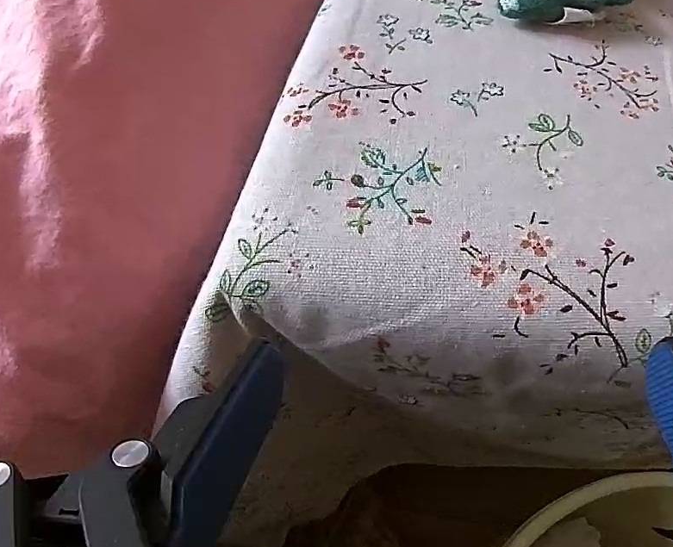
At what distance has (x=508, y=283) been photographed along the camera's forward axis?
0.16 m

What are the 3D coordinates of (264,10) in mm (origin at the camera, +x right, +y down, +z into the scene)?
(-42, -131, 247)

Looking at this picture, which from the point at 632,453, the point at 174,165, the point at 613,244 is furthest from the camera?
the point at 632,453

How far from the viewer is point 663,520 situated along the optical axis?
33.8 centimetres

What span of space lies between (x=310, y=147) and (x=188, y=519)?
0.14 m

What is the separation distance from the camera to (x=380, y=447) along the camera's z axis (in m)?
0.32

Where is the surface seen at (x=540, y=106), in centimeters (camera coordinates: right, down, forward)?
(8.1, -6.7, 19.5)

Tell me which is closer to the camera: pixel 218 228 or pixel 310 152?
pixel 310 152

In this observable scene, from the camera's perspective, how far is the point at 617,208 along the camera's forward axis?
16.8cm

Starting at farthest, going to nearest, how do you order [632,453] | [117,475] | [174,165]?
[632,453] → [174,165] → [117,475]

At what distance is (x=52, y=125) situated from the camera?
19.8 centimetres

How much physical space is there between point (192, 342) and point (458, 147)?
4.72 inches

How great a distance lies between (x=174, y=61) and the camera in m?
0.23

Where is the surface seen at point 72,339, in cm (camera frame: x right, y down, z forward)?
(-10.3, 2.8, 18.7)

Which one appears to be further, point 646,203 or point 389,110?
point 389,110

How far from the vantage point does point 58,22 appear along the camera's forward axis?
0.21 meters

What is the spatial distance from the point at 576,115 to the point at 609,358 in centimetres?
10.1

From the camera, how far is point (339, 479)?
1.077 ft

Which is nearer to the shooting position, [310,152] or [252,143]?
[310,152]

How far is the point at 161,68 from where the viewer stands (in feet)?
0.73

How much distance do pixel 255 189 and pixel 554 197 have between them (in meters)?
0.10

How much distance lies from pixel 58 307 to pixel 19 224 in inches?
1.47

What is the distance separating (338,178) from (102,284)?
0.10m
